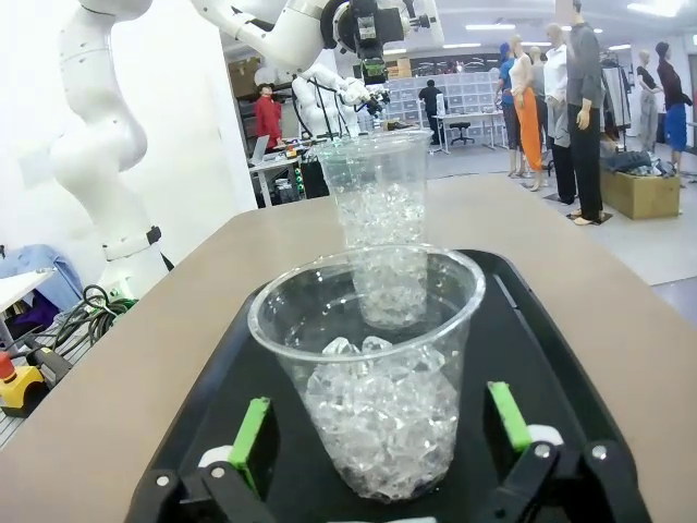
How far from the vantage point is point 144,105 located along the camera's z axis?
1.59m

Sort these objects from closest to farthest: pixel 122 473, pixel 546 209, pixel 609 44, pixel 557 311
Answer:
1. pixel 122 473
2. pixel 557 311
3. pixel 546 209
4. pixel 609 44

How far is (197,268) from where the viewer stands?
0.57 metres

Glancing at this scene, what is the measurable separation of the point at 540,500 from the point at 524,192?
58.1cm

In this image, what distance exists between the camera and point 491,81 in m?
5.14

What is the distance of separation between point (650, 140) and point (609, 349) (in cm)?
579.7

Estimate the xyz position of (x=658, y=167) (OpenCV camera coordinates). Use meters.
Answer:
(2.719, -0.914, 2.532)

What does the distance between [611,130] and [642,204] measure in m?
1.44

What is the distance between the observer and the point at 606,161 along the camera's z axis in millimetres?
2956

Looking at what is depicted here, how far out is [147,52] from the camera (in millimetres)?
1483

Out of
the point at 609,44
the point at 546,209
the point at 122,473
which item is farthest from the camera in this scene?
the point at 609,44

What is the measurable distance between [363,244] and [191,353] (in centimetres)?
18.2

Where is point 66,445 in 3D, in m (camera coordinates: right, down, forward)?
(-0.209, 0.130, 0.231)

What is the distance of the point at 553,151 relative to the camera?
3279 mm

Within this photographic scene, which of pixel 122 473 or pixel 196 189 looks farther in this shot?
pixel 196 189

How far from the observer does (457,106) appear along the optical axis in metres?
5.33

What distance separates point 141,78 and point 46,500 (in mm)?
1870

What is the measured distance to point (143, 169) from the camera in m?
1.71

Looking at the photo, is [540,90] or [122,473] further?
[540,90]

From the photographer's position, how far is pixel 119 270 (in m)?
0.69

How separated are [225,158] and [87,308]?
47.15 inches

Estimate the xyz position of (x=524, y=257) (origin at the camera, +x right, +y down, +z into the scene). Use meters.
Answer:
(0.182, -0.016, 0.367)

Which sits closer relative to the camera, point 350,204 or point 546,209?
point 350,204
